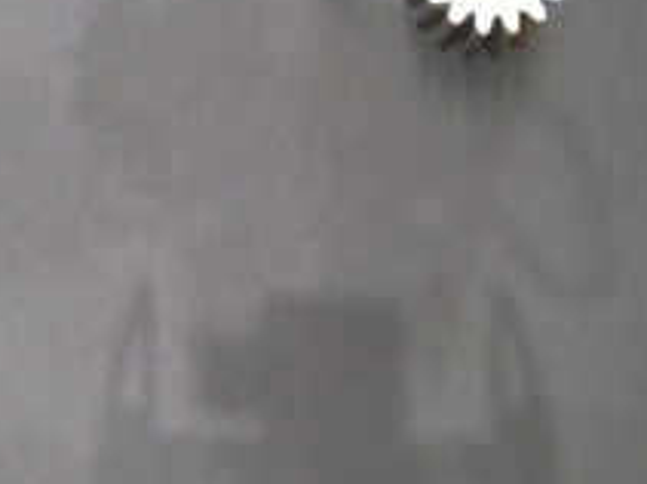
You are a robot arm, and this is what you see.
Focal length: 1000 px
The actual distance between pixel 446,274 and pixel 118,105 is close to 0.108 metres.
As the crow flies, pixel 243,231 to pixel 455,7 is 0.086 metres.
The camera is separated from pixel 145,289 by 0.288 metres.
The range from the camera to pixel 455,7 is 0.271 metres.
